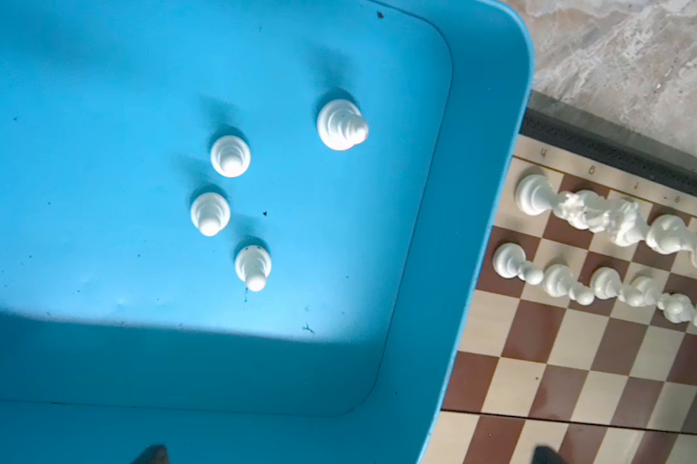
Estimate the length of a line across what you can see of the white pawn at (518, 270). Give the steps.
Physical span ≈ 2.1 cm
Edges: (498, 248), (530, 284)
Span in the image = √((530 − 498)² + (284 − 248)²) = 48 px
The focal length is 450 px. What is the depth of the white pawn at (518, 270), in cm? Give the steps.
Depth = focal length × physical span ÷ span in the image = 450 × 2.1 ÷ 48 = 19.7 cm
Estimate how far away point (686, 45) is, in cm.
23.5
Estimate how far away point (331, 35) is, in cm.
18.3
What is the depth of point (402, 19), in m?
0.189
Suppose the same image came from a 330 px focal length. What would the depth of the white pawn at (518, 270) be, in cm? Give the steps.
Depth = focal length × physical span ÷ span in the image = 330 × 2.1 ÷ 48 = 14.4 cm
